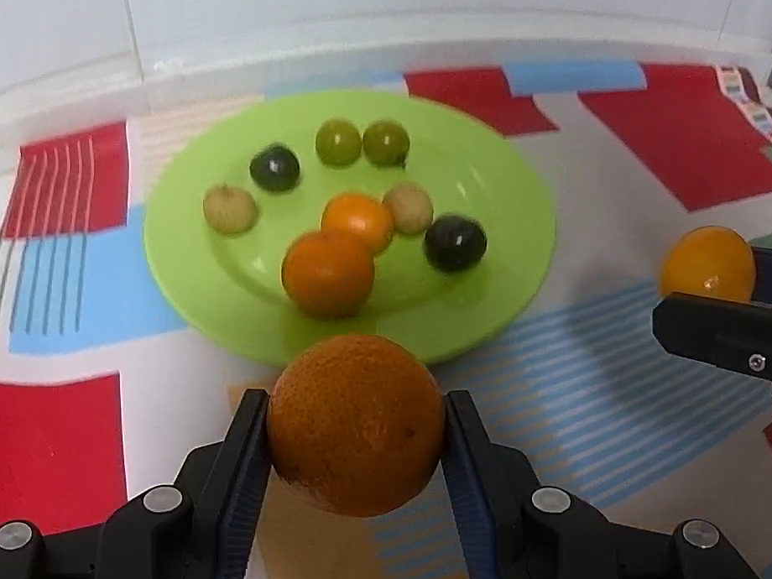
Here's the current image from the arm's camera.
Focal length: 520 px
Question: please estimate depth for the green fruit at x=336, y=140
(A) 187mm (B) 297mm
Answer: (B)

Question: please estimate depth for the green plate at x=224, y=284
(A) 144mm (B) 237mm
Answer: (B)

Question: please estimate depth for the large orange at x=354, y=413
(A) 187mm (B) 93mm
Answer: (B)

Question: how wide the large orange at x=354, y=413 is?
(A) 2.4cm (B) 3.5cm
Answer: (B)

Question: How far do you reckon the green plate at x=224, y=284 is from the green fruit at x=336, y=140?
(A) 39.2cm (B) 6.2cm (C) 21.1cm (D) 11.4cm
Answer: (D)

